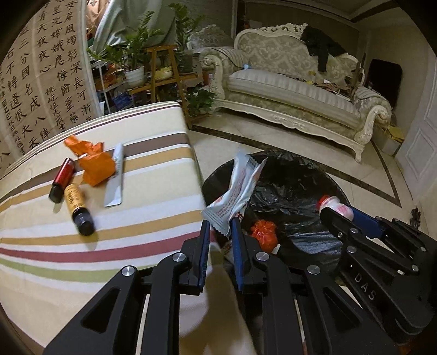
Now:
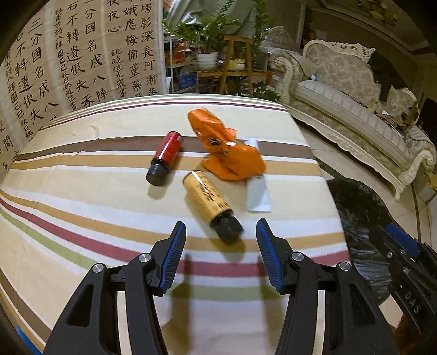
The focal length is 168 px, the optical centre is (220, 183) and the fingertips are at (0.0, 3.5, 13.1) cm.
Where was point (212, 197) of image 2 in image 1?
[72, 201]
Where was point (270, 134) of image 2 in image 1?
[145, 134]
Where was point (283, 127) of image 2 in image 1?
[160, 123]
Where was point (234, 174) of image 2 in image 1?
[94, 180]
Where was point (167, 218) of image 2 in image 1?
[58, 224]
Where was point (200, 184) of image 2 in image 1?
[68, 194]
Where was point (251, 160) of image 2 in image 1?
[99, 165]
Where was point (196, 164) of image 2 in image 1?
[81, 179]
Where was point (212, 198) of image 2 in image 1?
[72, 202]
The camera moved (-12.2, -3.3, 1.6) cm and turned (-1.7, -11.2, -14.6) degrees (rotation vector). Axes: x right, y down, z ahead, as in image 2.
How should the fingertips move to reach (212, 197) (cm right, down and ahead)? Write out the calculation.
Same point in image 1: (72, 201)
Lens distortion: too large to triangulate
Depth ~ 13.6 cm
Right of the camera = (x - centre x) * depth / focal length = (212 - 220) * 13.6 / 168 = -0.6 cm
Down from the camera = (y - centre y) * depth / focal length = (197 - 183) * 13.6 / 168 = 1.1 cm
Offset = (right, down, depth) - fingertips = (-0.6, 1.1, 13.6) - (0.0, 3.5, 13.1) = (-0.6, -2.4, 0.5) cm
Would the fingertips close on that exact spot? no
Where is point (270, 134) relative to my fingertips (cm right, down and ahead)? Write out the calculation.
Same point in image 1: (145, 134)
Lens distortion: too large to triangulate
Depth ~ 24.0 cm
Right of the camera ~ 7.7 cm
Down from the camera ~ -7.5 cm
Offset = (right, down, depth) - fingertips = (7.7, -7.5, 24.0) - (0.0, 3.5, 13.1) = (7.7, -11.0, 10.9) cm
Would the fingertips close on that exact spot? no
